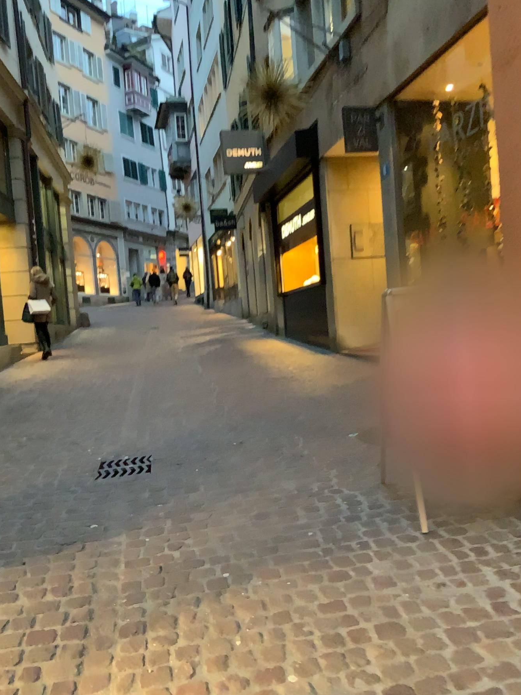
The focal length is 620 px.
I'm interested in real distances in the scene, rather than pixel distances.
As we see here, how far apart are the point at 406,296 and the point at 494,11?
1.43 metres

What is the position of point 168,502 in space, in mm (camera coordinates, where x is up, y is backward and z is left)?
(-868, -3502, 514)

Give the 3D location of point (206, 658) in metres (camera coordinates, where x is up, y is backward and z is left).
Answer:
(-1.03, -2.07, 0.18)

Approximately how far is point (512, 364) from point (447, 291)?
49cm

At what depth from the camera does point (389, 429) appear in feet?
15.1

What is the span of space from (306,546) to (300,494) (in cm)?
68

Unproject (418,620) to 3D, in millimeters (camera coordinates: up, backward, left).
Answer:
(-954, -2185, -553)

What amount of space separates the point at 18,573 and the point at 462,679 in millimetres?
1885

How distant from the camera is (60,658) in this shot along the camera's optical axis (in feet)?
6.99

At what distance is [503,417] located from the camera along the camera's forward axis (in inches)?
120

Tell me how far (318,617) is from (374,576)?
36 cm

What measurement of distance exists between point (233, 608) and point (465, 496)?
146cm

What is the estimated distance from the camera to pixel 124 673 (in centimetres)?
203

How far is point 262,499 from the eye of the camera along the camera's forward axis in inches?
136

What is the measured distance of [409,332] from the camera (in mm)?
3064

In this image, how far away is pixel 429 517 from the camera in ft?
9.95

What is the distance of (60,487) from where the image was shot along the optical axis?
3838 mm

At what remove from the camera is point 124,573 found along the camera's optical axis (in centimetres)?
270
